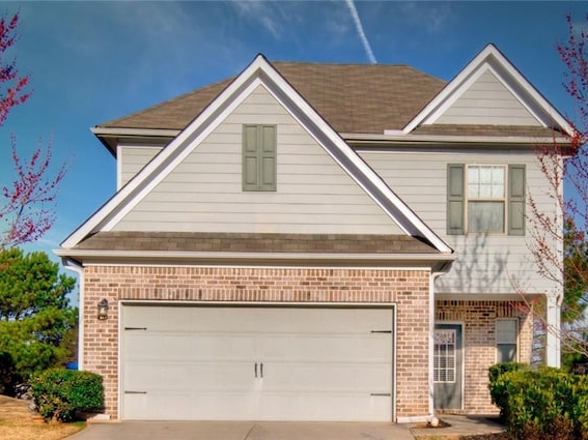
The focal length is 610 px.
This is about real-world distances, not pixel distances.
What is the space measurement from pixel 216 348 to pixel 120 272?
221 cm

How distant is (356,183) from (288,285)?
2286 mm

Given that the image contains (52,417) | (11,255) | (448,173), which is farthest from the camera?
(11,255)

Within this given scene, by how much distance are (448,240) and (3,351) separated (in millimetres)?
14862

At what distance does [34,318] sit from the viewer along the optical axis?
68.6 feet

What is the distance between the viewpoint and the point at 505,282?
13426 millimetres

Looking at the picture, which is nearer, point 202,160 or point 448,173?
point 202,160

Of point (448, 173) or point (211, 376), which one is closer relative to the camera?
point (211, 376)

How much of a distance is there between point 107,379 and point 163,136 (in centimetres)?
574

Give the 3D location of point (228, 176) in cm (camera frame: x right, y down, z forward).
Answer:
(-124, -82, 1163)

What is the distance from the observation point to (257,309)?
11.4 metres

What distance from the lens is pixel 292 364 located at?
11.2m

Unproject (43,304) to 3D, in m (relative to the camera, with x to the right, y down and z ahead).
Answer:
(-8.83, 2.99, 21.72)

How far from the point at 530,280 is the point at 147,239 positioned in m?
8.19

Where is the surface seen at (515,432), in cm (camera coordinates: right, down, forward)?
(347, 332, 956)

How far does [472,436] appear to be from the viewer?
9.81 meters

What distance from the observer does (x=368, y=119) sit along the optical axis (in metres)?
14.9

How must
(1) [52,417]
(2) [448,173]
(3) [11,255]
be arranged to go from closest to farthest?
(1) [52,417]
(2) [448,173]
(3) [11,255]

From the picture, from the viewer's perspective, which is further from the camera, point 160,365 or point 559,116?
point 559,116

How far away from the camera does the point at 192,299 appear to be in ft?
36.7

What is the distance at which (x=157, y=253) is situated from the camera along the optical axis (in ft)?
35.8

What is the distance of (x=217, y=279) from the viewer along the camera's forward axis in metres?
11.2

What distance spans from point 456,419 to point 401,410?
5.43 ft
